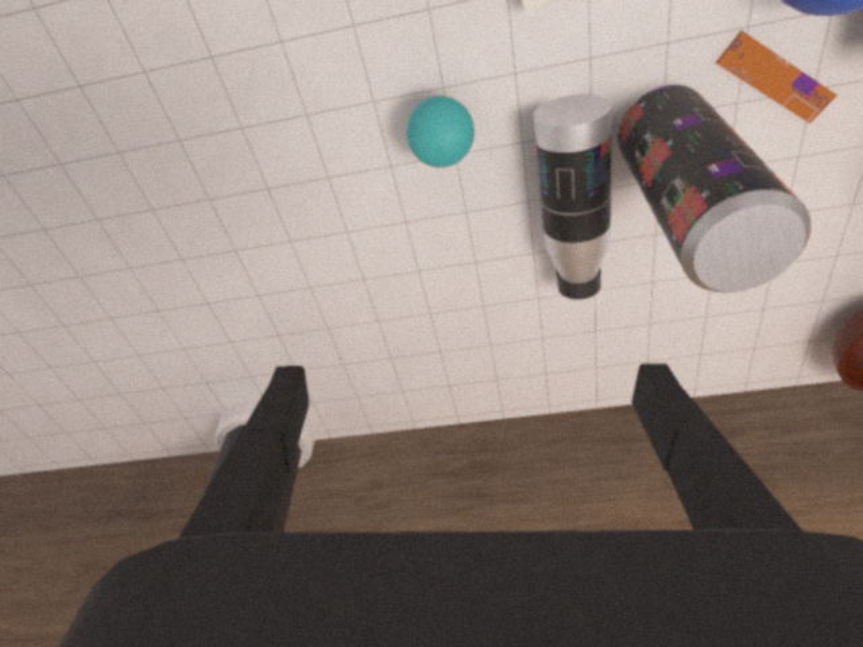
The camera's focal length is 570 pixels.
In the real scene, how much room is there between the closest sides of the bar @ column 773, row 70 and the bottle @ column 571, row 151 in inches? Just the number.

2.5

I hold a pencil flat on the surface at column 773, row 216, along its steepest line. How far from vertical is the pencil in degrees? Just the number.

90

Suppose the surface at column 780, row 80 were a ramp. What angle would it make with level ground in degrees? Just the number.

0

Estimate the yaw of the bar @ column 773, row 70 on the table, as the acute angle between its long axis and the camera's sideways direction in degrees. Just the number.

27

